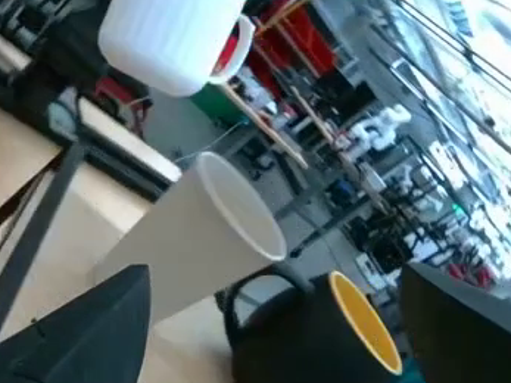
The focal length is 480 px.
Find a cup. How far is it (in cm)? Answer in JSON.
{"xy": [206, 237], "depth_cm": 26.7}
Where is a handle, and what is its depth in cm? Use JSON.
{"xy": [292, 277], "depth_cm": 33.4}
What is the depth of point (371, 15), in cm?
498.9
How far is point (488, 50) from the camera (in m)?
4.545
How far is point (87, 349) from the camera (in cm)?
7.0
